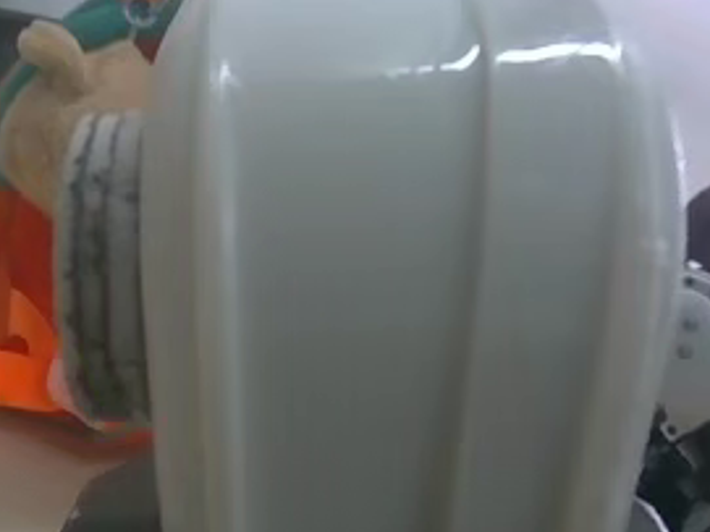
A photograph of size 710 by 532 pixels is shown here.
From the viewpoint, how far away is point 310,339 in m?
0.054

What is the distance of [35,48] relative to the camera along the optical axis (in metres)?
0.410

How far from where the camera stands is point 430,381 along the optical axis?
0.055 metres

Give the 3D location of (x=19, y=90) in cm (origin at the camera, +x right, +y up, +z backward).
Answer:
(-13.8, 7.3, -42.1)

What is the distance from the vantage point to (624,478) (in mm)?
57

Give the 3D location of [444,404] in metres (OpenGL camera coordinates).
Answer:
(0.005, -0.007, -0.055)

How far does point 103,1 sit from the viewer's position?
44.8 cm

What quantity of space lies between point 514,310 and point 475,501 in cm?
1.0

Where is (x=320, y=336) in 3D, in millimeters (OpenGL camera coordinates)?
(-2, -4, -54)

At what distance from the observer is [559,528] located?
0.184ft

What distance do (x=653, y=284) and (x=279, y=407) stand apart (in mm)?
21

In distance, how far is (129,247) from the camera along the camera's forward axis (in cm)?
6.2

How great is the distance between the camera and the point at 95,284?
63 millimetres

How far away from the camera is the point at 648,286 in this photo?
0.057 meters

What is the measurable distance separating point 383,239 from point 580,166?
11mm

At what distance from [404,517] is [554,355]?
0.038 ft

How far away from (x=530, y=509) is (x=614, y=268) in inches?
0.53
